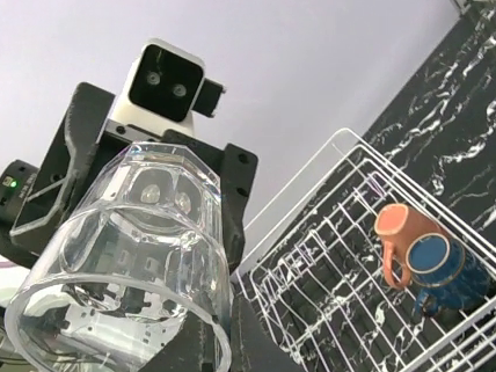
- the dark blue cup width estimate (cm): 8
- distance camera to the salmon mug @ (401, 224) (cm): 52
